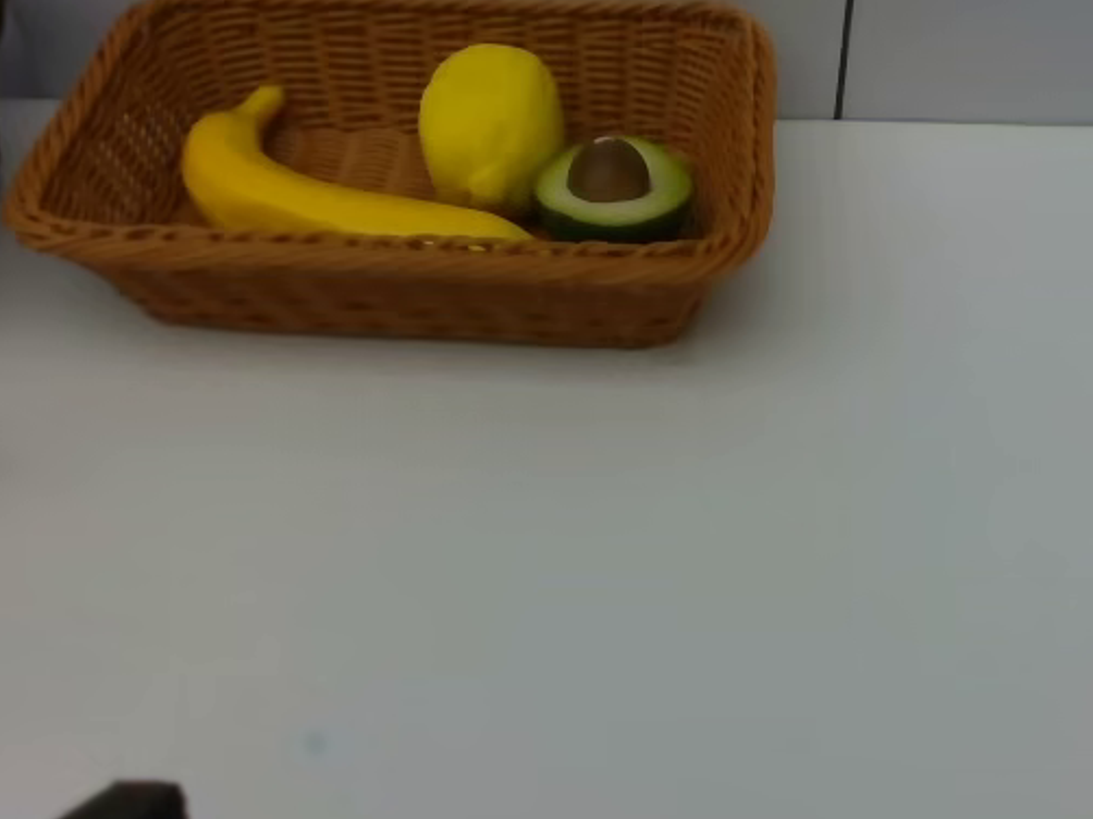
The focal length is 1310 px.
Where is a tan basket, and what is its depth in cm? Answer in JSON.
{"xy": [419, 295], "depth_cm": 51.7}
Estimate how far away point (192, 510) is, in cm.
49.3
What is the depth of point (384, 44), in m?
0.610
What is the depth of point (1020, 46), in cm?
62.9
